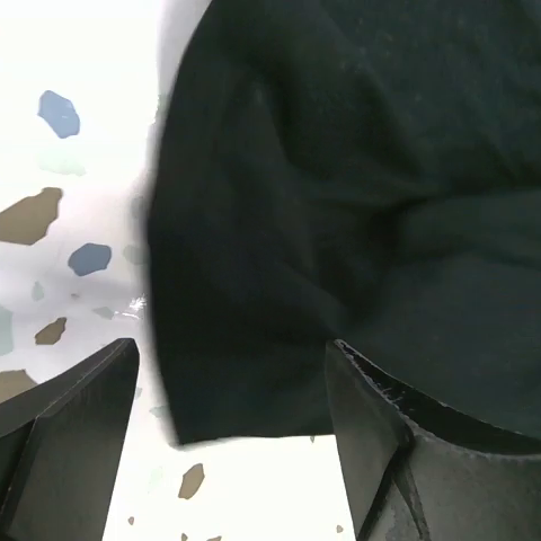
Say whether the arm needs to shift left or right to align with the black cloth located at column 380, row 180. right
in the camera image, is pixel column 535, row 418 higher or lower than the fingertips lower
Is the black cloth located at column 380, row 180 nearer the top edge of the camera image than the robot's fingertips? yes
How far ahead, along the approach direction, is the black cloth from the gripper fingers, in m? 0.093
